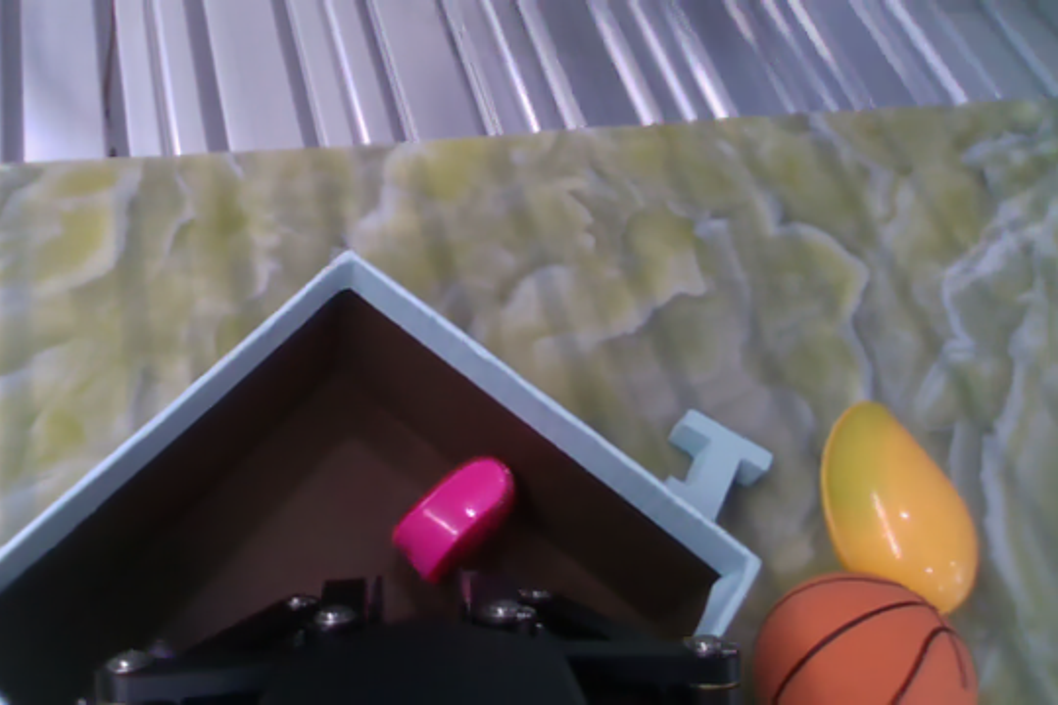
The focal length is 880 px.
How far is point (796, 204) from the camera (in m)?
0.405
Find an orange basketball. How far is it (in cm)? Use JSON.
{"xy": [861, 643], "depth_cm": 24.3}
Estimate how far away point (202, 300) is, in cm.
33.1
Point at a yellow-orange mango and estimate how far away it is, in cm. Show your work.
Location: (894, 504)
Edges: (840, 560), (944, 473)
Apparent size = sqrt((944 - 840)^2 + (560 - 473)^2) = 136 px
Real size ≈ 4.8 cm
Depth = focal length * real size / apparent size = 880 * 4.8 / 136 = 31.1 cm
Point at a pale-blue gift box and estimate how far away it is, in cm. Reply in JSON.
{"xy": [132, 449], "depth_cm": 22.8}
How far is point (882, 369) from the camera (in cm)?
36.4
